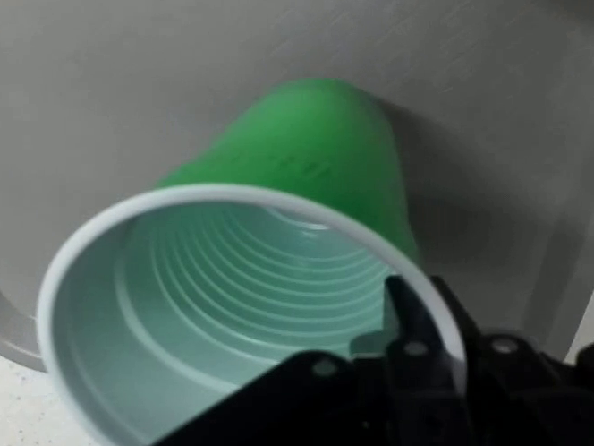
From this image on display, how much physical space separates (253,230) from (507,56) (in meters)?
0.118

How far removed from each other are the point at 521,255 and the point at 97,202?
0.647 ft

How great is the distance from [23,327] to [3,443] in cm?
11.0

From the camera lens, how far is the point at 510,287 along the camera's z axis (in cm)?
30.8

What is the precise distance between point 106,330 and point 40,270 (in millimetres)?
179

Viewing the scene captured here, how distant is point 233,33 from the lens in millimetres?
258

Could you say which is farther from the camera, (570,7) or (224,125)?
(224,125)

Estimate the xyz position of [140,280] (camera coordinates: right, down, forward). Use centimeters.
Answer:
(-4.3, 1.6, 18.0)

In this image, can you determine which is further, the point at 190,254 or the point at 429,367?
the point at 190,254

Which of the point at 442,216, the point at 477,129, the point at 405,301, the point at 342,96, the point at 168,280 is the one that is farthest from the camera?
the point at 442,216

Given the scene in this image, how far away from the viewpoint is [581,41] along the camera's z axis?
0.248 meters

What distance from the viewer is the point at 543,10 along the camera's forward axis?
24.4 cm

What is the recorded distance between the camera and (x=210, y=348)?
19.0 centimetres

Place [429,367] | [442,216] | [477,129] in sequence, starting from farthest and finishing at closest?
[442,216] → [477,129] → [429,367]

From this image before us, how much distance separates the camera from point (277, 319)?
208 millimetres

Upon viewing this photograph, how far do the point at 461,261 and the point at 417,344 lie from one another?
18.6 cm

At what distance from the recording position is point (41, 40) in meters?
0.266

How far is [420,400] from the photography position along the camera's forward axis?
9.9cm

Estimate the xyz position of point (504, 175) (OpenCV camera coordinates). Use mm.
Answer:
(88, -20, 278)

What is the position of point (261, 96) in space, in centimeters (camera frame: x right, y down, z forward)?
(-1.4, -5.2, 26.9)

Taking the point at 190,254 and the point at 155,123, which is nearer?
the point at 190,254

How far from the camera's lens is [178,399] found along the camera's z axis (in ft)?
0.574

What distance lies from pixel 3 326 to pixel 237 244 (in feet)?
0.574
